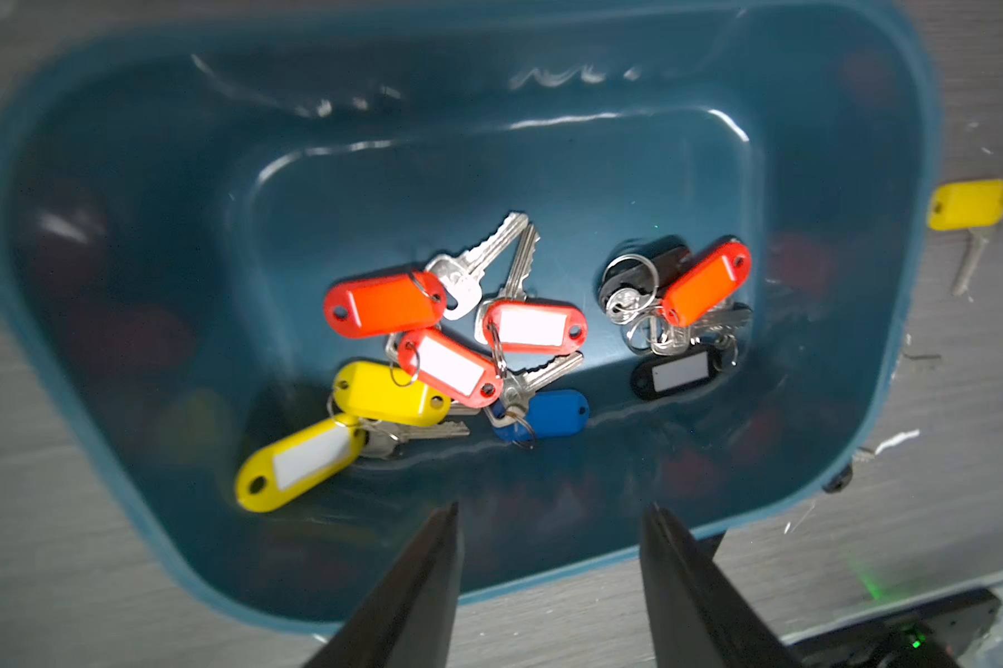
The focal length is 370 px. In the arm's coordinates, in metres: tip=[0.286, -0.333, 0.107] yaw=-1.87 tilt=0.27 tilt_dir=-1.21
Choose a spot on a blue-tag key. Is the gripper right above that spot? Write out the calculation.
Blue-tag key: pixel (559, 411)
Going straight down, the gripper lands at: (503, 390)
Gap right in the picture ~ 0.026 m
Gap up in the picture ~ -0.013 m
Picture right, in the arm's axes = (cos(yaw), sin(yaw)) = (cos(-1.87), sin(-1.87)) = (-0.295, -0.956)
Picture up, in the arm's axes = (-sin(yaw), cos(yaw)) = (0.956, -0.295)
Move = gap right * picture right + gap up * picture up = 0.026 * (-0.295, -0.956) + (-0.013) * (0.956, -0.295) = (-0.020, -0.021) m
Goal = tip + move = (0.286, -0.333) + (-0.020, -0.021) = (0.266, -0.354) m
Length of the move = sqrt((-0.020)**2 + (-0.021)**2) = 0.029 m
Lined up (within 0.02 m)? 0.029 >= 0.02, so no
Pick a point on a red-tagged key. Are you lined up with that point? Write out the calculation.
Red-tagged key: pixel (388, 304)
Going straight down, the gripper lands at: (503, 390)
Gap right in the picture ~ -0.045 m
Gap up in the picture ~ 0.041 m
Picture right, in the arm's axes = (cos(yaw), sin(yaw)) = (cos(-1.87), sin(-1.87)) = (-0.295, -0.956)
Picture up, in the arm's axes = (-sin(yaw), cos(yaw)) = (0.956, -0.295)
Move = gap right * picture right + gap up * picture up = -0.045 * (-0.295, -0.956) + 0.041 * (0.956, -0.295) = (0.052, 0.031) m
Goal = tip + move = (0.286, -0.333) + (0.052, 0.031) = (0.338, -0.302) m
Length of the move = sqrt(0.052**2 + 0.031**2) = 0.061 m
Lined up (within 0.02 m)? 0.061 >= 0.02, so no
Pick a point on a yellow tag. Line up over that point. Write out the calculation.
Yellow tag: pixel (287, 467)
Going straight down, the gripper lands at: (503, 390)
Gap right in the picture ~ -0.083 m
Gap up in the picture ~ -0.012 m
Picture right, in the arm's axes = (cos(yaw), sin(yaw)) = (cos(-1.87), sin(-1.87)) = (-0.295, -0.956)
Picture up, in the arm's axes = (-sin(yaw), cos(yaw)) = (0.956, -0.295)
Move = gap right * picture right + gap up * picture up = -0.083 * (-0.295, -0.956) + (-0.012) * (0.956, -0.295) = (0.013, 0.083) m
Goal = tip + move = (0.286, -0.333) + (0.013, 0.083) = (0.299, -0.250) m
Length of the move = sqrt(0.013**2 + 0.083**2) = 0.084 m
Lined up before moving (within 0.02 m)? 0.084 >= 0.02, so no
